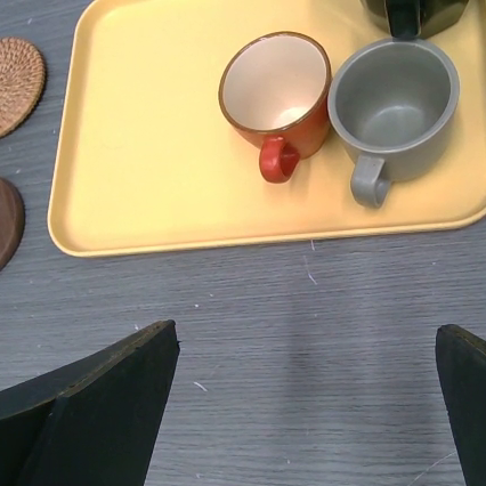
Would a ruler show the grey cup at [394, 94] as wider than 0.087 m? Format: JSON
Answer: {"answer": false}
